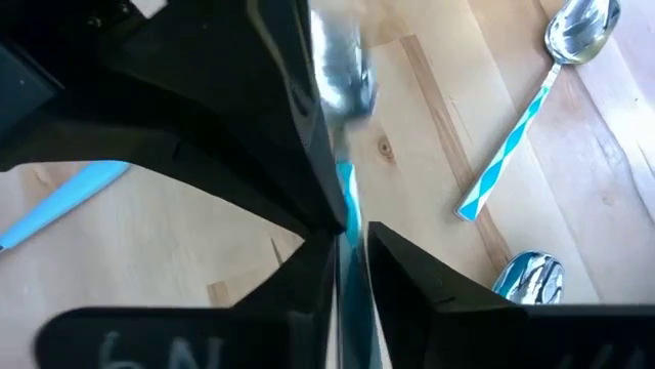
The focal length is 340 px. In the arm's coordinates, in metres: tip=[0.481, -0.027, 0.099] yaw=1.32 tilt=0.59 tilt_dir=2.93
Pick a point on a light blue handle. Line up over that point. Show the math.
Light blue handle: pixel (349, 210)
Where the gripper would land: (347, 248)
Gap right in the image ≈ -0.002 m
Gap up in the image ≈ 0.010 m
Image right, in the arm's axes = (cos(yaw), sin(yaw)) = (cos(1.32), sin(1.32)) = (0.248, 0.969)
Image up, in the arm's axes = (-sin(yaw), cos(yaw)) = (-0.969, 0.248)
Move = gap right * image right + gap up * image up = -0.002 * (0.248, 0.969) + 0.010 * (-0.969, 0.248) = (-0.010, 0.001) m
New position = tip + move = (0.481, -0.027) + (-0.010, 0.001) = (0.471, -0.026) m
Distance to move = sqrt((-0.010)^2 + 0.001^2) = 0.010 m
Lined up before moving (within 0.02 m)? 0.010 < 0.02, so yes
